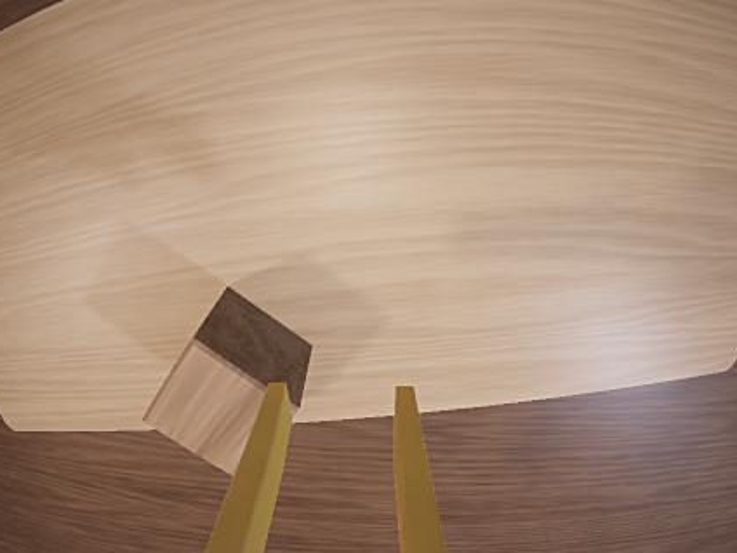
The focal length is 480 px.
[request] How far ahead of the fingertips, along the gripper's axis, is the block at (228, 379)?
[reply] 2.4 cm.
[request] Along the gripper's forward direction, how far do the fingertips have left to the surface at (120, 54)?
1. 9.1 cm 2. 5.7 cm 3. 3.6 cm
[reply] 1
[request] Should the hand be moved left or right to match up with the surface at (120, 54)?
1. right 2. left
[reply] 2
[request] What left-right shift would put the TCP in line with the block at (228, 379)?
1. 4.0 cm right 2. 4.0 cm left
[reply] 2
